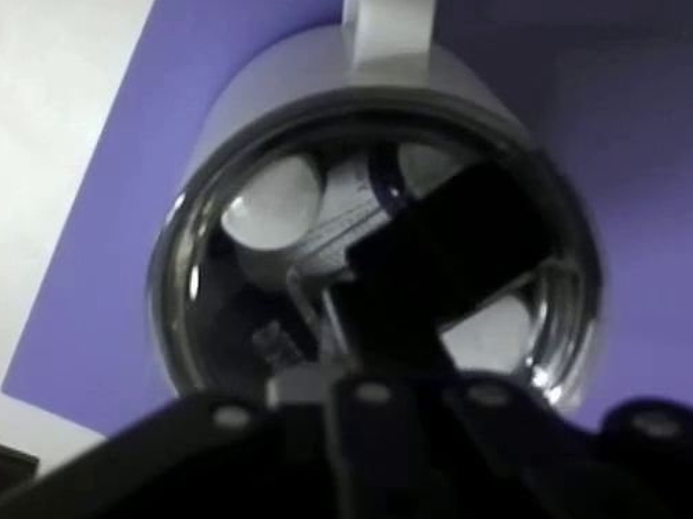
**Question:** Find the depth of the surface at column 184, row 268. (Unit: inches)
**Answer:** 7.6

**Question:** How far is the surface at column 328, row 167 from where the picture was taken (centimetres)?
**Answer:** 19.7

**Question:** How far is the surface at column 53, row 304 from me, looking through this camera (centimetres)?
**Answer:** 30.0

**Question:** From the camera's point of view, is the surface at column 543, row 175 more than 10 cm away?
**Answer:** Yes

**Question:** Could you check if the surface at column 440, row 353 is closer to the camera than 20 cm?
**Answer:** Yes

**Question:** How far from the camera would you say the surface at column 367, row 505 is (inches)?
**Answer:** 3.9

